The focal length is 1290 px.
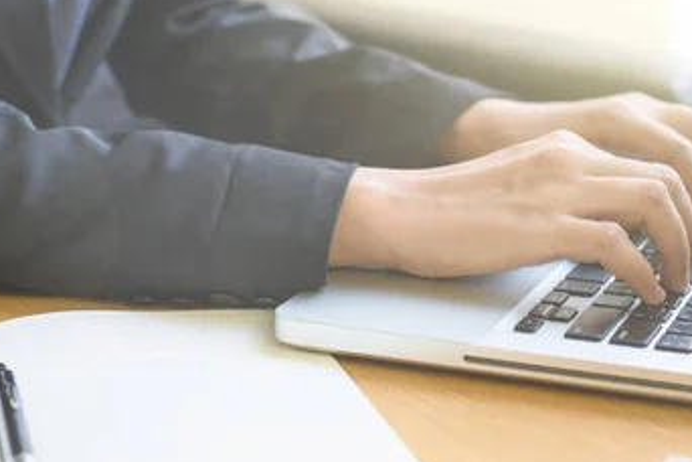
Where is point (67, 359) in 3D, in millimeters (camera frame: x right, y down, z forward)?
(-123, 57, 566)

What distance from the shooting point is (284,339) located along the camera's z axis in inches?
23.0

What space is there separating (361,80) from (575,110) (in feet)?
0.52

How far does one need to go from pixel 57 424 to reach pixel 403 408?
0.14 meters

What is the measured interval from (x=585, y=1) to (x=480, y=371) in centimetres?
72

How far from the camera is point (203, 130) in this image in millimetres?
950

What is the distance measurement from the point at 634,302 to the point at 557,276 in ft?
0.17

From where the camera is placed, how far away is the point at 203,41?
0.97 meters

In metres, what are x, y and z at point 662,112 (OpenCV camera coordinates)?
(0.19, -0.07, 0.80)

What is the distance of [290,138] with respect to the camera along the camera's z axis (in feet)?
3.03

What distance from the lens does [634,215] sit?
0.62m

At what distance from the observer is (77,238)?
26.0 inches

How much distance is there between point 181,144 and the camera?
2.21 feet

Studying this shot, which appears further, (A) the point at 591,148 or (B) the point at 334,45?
(B) the point at 334,45

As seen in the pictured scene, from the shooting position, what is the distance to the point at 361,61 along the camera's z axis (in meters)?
0.90

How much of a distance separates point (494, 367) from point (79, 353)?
18 centimetres

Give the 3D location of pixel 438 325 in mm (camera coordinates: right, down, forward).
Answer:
(41, 42, 576)

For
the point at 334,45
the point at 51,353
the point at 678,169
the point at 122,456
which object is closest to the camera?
the point at 122,456

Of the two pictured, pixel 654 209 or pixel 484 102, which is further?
pixel 484 102

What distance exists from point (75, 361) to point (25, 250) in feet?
0.40

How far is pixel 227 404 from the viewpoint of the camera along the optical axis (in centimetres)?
52

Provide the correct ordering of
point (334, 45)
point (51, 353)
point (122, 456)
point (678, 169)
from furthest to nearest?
point (334, 45)
point (678, 169)
point (51, 353)
point (122, 456)

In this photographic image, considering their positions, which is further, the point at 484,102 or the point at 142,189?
the point at 484,102
